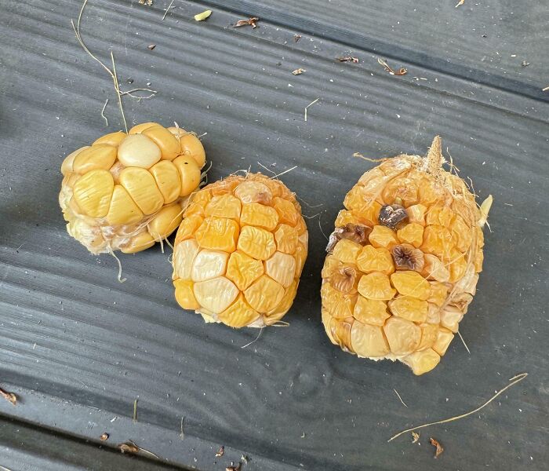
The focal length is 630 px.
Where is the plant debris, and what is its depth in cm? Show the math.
Pixel: (467, 414)
Edge pixels: (387, 440), (526, 376)
Size in the image = sqrt((526 - 387)^2 + (440 - 376)^2) = 153 px
Actual size ≈ 4.4 cm
Distance from the camera = focal length * actual size / size in the image = 630 * 4.4 / 153 = 18.1 cm
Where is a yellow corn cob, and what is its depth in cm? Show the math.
Pixel: (403, 261)
Edge pixels: (379, 358), (436, 139)
Size in the image = sqrt((436 - 379)^2 + (358 - 139)^2) = 226 px
Actual size ≈ 5.4 cm
Distance from the camera = focal length * actual size / size in the image = 630 * 5.4 / 226 = 15.1 cm
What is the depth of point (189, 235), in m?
0.154
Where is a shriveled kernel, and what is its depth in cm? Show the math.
Pixel: (142, 189)
Edge pixels: (125, 168), (158, 209)
Size in the image = sqrt((158 - 125)^2 + (209 - 168)^2) = 53 px
Actual size ≈ 1.3 cm
Distance from the camera = focal length * actual size / size in the image = 630 * 1.3 / 53 = 15.5 cm
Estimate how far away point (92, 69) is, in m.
0.191
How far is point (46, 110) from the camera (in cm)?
18.8
